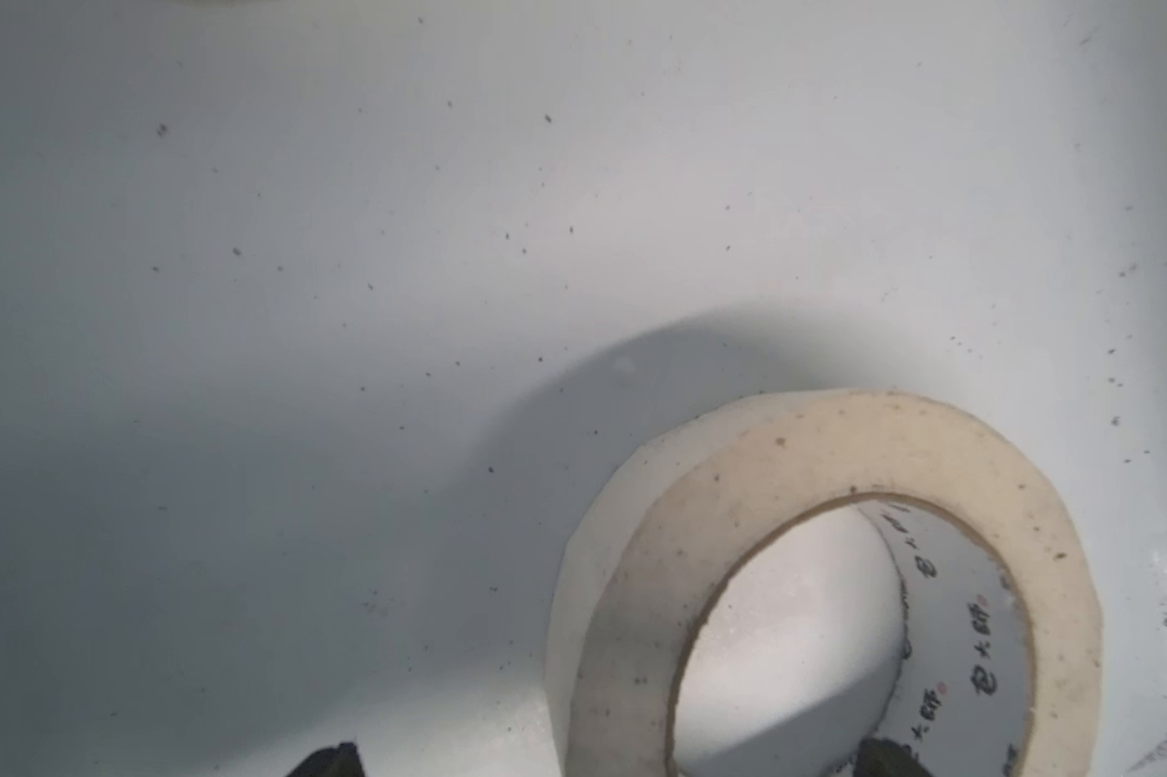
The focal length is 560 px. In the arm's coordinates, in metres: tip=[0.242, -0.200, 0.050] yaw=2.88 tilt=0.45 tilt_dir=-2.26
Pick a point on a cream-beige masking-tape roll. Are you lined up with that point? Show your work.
Cream-beige masking-tape roll: at (974, 629)
Spot straight below the gripper: (614, 731)
Error right in the picture ≈ 0.084 m
Error up in the picture ≈ 0.003 m
Picture right, in the arm's axes = (cos(yaw), sin(yaw)) = (cos(2.88), sin(2.88)) = (-0.966, 0.259)
Picture up, in the arm's axes = (-sin(yaw), cos(yaw)) = (-0.259, -0.966)
Move = error right × picture right + error up × picture up = 0.084 × (-0.966, 0.259) + 0.003 × (-0.259, -0.966) = (-0.082, 0.019) m
New position = tip + move = (0.242, -0.200) + (-0.082, 0.019) = (0.160, -0.181) m
Distance to move = √((-0.082)² + 0.019²) = 0.084 m
Lined up (within 0.02 m)? 0.084 ≥ 0.02, so no
